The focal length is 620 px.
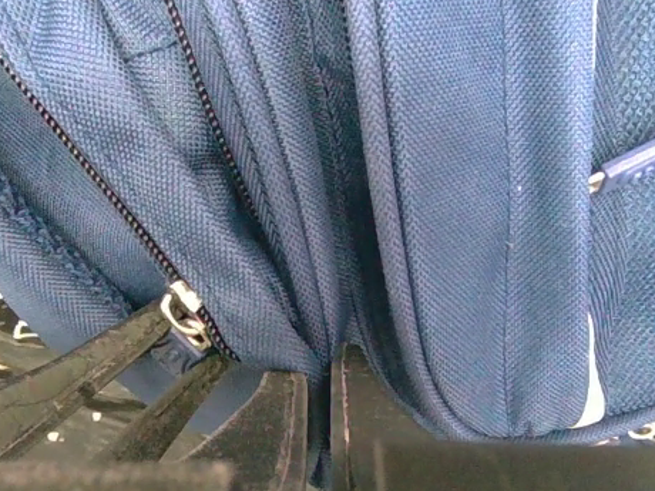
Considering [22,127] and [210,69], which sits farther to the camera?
[22,127]

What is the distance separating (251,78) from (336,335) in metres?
0.052

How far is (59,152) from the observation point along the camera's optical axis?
0.129 m

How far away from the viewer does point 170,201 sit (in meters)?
0.112

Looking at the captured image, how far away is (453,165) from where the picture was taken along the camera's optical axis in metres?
0.116

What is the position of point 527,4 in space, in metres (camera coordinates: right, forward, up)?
(0.037, 0.115, 0.044)

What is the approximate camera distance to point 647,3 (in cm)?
14.5

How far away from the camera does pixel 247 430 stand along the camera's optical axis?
8.8 cm

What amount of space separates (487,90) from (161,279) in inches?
2.94

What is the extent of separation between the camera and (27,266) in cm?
13.7

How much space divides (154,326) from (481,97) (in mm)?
80

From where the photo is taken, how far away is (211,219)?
4.40 inches

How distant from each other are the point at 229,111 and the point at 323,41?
21 mm

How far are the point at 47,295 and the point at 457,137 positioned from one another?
0.313 feet

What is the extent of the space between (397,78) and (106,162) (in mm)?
54

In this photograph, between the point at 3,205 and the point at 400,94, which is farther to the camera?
the point at 3,205

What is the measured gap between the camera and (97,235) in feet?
0.440

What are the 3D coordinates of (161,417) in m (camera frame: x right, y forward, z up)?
(-0.033, 0.122, -0.035)

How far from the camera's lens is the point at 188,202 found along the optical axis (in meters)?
0.111

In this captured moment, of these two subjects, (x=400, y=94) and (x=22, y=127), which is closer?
(x=400, y=94)

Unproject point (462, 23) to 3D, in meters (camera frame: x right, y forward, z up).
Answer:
(0.024, 0.110, 0.039)
